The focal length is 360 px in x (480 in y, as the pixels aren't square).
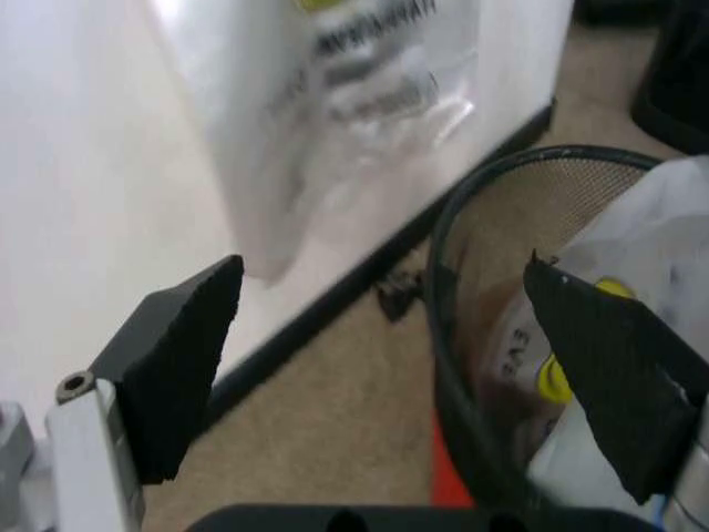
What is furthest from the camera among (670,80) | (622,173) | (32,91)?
(670,80)

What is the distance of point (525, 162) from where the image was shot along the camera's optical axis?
0.990ft

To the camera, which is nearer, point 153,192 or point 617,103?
point 153,192

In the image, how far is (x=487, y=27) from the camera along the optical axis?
496mm

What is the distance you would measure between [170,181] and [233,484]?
0.29 metres

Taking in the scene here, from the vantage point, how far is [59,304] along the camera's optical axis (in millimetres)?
305

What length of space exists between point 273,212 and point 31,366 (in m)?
0.24

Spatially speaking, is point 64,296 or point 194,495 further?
point 194,495

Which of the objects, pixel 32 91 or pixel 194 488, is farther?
pixel 194 488

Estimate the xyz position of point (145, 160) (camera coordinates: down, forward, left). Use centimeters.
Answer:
(-6.9, 30.1, 17.4)

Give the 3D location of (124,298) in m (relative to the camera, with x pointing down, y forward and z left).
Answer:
(0.021, 0.338, 0.215)

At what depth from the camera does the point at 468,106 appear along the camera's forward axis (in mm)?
449

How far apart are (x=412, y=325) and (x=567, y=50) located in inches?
29.50

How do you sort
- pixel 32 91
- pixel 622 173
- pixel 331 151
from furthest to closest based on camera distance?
pixel 331 151 > pixel 622 173 > pixel 32 91

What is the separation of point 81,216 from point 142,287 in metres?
0.07

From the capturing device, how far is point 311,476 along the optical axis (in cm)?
43.9

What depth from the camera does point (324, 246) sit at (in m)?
0.47

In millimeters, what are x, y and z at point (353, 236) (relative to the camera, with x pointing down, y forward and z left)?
(-33, 500, -3)

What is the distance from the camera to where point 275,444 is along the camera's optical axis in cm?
46.5

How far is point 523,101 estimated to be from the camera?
0.63 meters

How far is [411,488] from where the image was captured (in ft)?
1.38

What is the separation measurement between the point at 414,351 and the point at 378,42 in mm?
311
